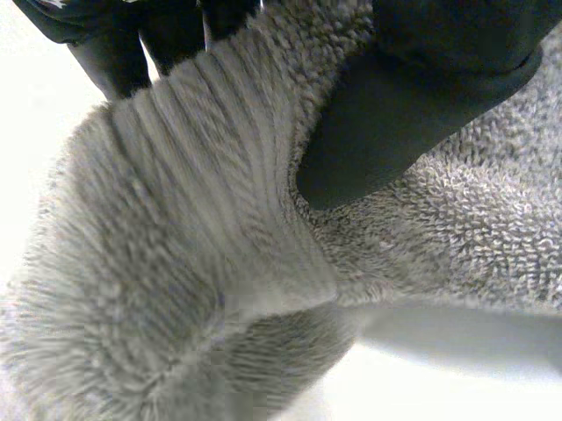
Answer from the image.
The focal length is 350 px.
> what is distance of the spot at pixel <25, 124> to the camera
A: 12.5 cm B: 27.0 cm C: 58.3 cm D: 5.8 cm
C
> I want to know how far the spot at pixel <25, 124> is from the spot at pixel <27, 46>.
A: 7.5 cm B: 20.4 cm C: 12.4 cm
C
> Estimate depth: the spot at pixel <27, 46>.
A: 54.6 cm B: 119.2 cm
A
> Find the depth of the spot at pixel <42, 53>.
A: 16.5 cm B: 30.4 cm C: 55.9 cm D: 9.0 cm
C
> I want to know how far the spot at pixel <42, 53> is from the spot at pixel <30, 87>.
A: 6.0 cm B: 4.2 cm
A
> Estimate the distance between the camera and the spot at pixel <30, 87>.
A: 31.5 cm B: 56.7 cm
B
